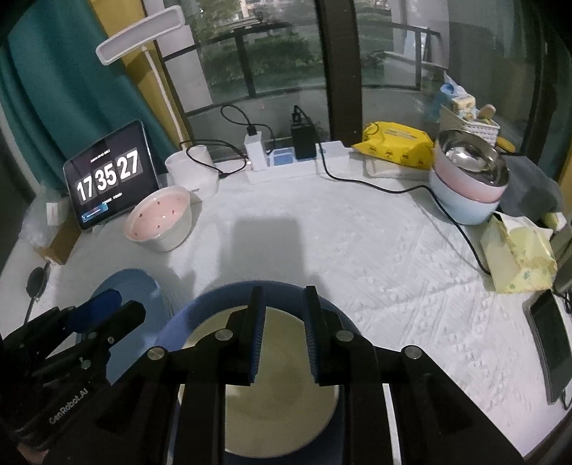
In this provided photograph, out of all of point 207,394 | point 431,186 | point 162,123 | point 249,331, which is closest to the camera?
point 207,394

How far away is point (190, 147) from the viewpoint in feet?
1.298

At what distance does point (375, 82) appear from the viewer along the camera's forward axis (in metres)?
1.608

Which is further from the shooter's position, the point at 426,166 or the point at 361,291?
the point at 426,166

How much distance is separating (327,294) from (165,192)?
0.305 metres

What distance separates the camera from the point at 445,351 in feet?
0.542

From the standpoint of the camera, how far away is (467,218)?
0.225 metres

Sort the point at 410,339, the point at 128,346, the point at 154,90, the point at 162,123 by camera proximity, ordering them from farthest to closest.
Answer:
the point at 162,123 → the point at 154,90 → the point at 128,346 → the point at 410,339

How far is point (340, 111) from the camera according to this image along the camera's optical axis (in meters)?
0.450

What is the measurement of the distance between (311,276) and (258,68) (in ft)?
6.167

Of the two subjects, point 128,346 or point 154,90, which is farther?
point 154,90

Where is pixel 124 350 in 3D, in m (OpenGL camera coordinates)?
(-0.209, -0.154, -0.207)

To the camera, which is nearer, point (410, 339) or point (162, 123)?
point (410, 339)

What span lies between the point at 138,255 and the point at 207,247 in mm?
138

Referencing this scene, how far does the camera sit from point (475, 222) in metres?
0.227

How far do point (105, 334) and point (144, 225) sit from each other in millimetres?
279

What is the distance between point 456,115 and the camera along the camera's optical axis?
26.5 centimetres

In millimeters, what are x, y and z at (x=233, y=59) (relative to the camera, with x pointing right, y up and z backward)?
(-427, 1404, -1405)

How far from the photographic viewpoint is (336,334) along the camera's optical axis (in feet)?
0.262

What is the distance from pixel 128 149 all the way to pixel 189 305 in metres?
0.398

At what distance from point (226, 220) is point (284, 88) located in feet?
5.736

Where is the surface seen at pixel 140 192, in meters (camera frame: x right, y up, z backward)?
(-0.306, 0.084, -0.398)

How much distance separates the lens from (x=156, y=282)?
0.224 metres
